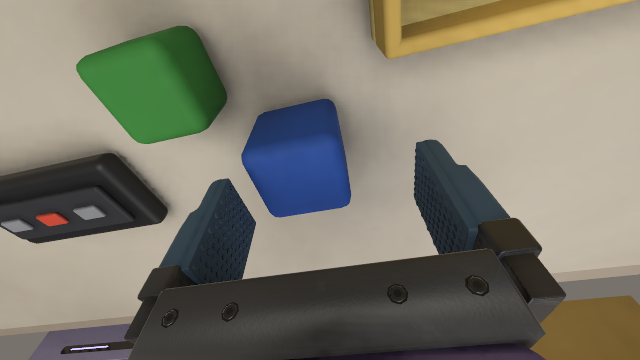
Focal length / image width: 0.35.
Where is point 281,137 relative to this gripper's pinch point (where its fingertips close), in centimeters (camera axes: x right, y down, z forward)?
(-2.5, -2.9, 0.7)

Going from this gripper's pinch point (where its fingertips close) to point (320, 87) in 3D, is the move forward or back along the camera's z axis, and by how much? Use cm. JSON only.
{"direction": "forward", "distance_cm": 3.7}

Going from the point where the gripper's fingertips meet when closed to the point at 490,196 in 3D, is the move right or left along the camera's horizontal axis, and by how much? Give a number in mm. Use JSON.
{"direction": "right", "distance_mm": 54}

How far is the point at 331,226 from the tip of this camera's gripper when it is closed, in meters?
0.15

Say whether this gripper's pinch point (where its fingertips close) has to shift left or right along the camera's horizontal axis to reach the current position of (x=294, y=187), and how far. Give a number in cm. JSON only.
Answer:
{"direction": "left", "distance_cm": 1.9}

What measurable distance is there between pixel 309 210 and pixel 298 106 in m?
0.07

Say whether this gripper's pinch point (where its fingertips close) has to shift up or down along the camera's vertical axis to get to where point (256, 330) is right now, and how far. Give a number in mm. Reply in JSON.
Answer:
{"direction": "down", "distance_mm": 32}

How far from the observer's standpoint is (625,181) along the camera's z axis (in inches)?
8.91

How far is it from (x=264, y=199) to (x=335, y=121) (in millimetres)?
68

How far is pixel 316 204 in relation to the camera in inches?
6.27

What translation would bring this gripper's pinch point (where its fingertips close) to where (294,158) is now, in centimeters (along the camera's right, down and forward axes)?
(-1.7, -1.6, 0.3)

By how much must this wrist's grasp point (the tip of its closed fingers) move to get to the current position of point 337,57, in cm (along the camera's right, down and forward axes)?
(0.9, -8.4, 2.4)

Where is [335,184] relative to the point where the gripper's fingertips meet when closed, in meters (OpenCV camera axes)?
(0.007, -0.002, 0.016)

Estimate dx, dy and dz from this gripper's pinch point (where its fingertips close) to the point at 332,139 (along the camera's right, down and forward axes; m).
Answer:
(0.004, -0.026, -0.001)

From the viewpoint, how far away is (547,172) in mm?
219

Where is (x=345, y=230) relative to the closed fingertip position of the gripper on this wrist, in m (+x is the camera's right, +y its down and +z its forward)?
(0.027, 0.054, 0.144)

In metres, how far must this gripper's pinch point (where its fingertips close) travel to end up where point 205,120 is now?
0.08

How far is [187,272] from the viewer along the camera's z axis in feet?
0.29

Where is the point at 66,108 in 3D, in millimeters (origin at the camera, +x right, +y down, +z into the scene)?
(-189, -53, 178)

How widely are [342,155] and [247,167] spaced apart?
0.06 meters
